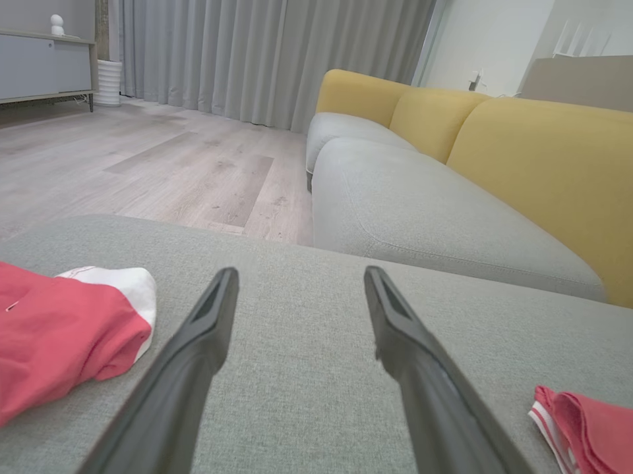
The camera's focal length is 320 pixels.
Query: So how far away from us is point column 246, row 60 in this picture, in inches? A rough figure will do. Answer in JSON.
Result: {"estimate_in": 128}
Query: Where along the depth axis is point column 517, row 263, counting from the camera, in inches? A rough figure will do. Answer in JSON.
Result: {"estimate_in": 25}
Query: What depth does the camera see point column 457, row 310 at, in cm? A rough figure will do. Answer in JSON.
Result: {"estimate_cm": 34}
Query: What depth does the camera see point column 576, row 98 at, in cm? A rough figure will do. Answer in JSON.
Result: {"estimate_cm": 133}
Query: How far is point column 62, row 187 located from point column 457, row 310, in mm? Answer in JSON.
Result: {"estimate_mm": 1458}
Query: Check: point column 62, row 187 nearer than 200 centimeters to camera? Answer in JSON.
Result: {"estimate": true}
